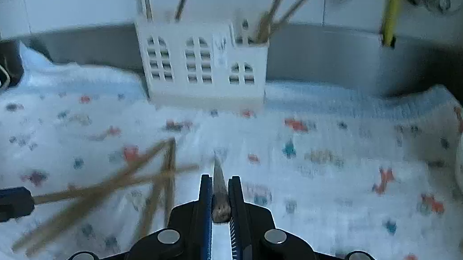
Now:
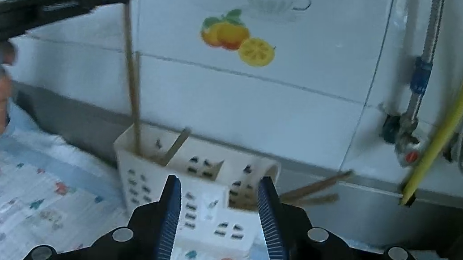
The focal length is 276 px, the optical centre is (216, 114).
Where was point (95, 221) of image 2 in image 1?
[120, 111]
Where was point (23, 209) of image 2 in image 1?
[50, 121]
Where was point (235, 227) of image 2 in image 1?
[246, 67]
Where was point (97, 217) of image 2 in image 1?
[122, 108]
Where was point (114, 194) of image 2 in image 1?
[134, 89]
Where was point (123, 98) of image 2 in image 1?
[130, 8]
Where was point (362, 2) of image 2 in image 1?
out of view
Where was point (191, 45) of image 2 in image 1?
out of view
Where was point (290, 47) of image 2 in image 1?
out of view
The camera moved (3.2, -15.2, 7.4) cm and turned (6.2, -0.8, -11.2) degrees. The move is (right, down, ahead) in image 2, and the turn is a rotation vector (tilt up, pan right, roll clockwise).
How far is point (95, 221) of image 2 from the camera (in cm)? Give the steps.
Same point in image 1: (120, 111)
Lens distortion: too large to triangulate
Estimated depth ≈ 36.8 cm
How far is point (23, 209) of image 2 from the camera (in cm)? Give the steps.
Same point in image 1: (50, 121)
Lens distortion: too large to triangulate
Estimated depth ≈ 34.8 cm
